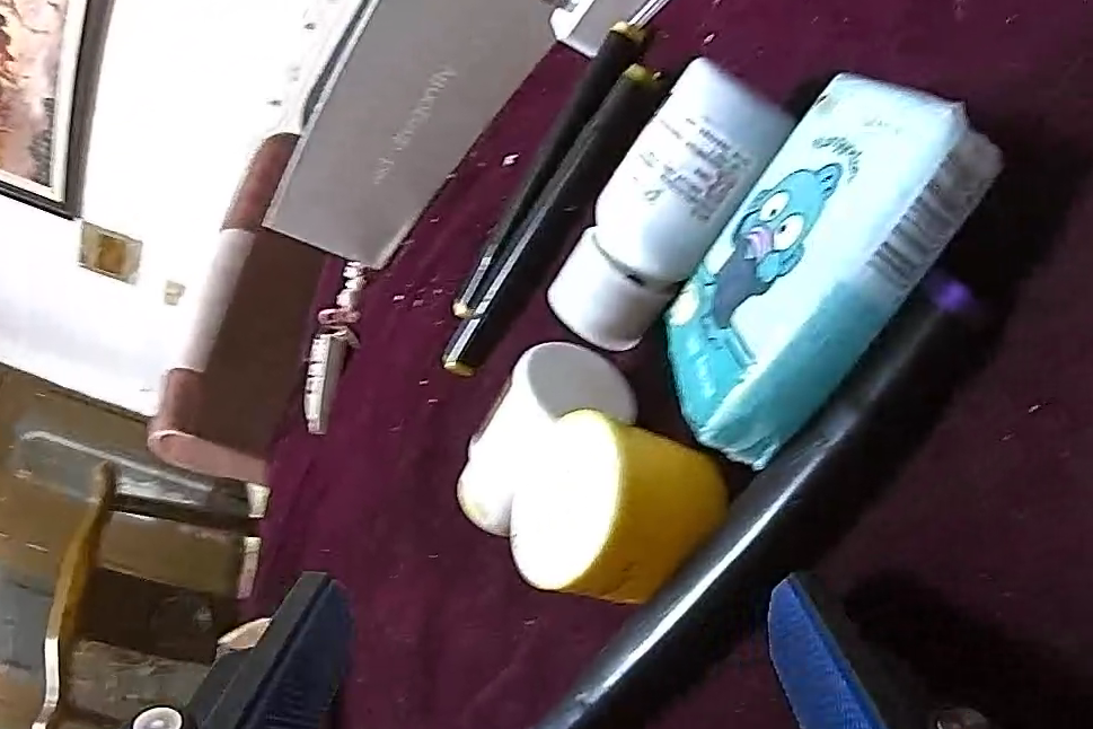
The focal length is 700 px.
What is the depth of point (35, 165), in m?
1.822
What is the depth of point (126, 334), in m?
2.697
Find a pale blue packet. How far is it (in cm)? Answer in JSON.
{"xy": [882, 172], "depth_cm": 10.8}
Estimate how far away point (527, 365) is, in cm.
19.0
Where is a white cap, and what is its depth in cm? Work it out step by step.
Position in the image: (600, 298)
Edge pixels: (561, 266), (650, 324)
Apparent size = √((650 − 561)² + (324 − 266)²) = 106 px
Actual size ≈ 3.1 cm
Depth = focal length × actual size ÷ apparent size = 700 × 3.1 ÷ 106 = 20.5 cm
